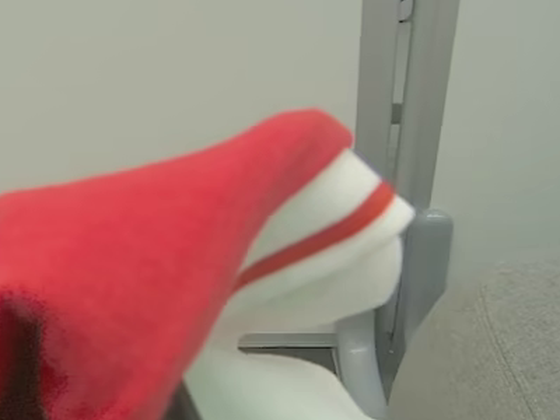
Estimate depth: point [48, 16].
66.4 cm
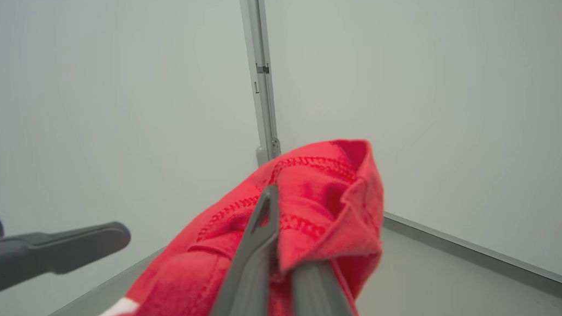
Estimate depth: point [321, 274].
6.7 cm
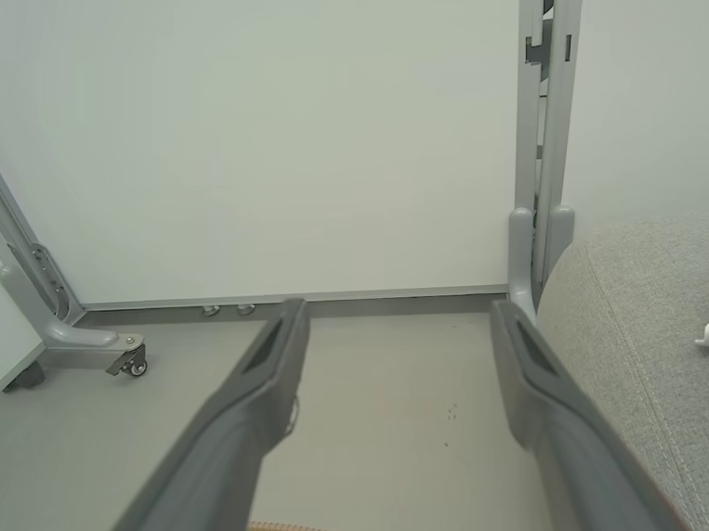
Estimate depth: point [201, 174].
84.0 cm
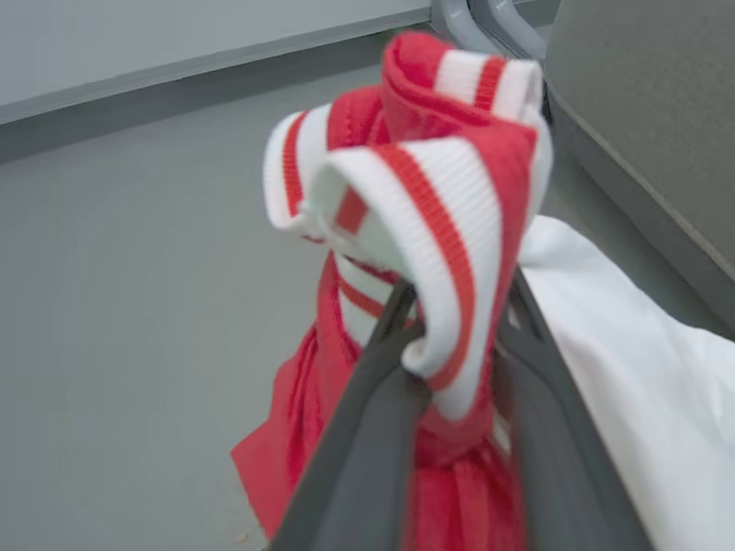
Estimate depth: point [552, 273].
10.2 cm
